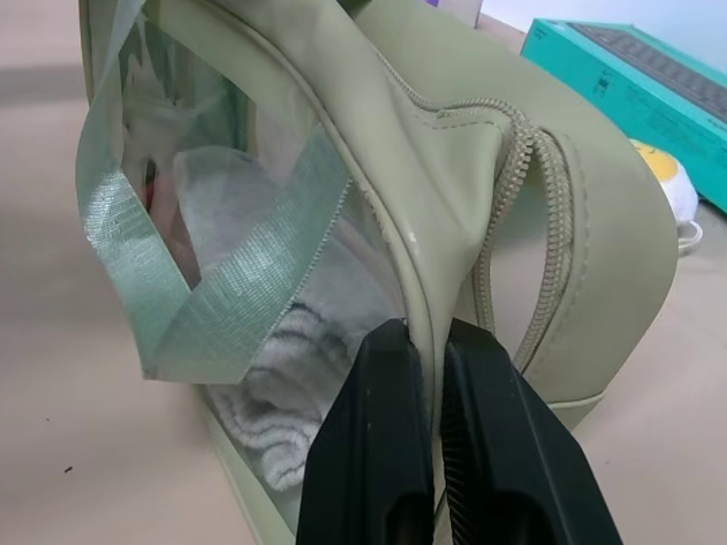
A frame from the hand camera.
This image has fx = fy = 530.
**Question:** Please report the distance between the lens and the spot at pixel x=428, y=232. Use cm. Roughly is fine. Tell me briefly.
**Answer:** 9 cm, roughly.

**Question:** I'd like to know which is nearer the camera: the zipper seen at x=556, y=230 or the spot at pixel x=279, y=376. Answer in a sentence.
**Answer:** The zipper seen at x=556, y=230 sits closer.

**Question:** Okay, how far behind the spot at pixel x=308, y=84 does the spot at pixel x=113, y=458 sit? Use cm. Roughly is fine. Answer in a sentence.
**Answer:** The spot at pixel x=113, y=458 is farther by 6 cm.

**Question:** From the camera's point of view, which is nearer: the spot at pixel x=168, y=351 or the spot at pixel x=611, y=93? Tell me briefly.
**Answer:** Going with the spot at pixel x=168, y=351.

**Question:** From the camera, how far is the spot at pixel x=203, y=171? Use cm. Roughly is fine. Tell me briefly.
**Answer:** 20 cm, roughly.

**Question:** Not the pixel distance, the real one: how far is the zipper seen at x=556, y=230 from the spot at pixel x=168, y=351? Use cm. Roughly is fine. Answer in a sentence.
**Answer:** It's about 9 cm.

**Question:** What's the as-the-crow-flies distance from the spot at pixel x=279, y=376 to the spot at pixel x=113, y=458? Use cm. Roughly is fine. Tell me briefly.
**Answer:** About 7 cm apart.

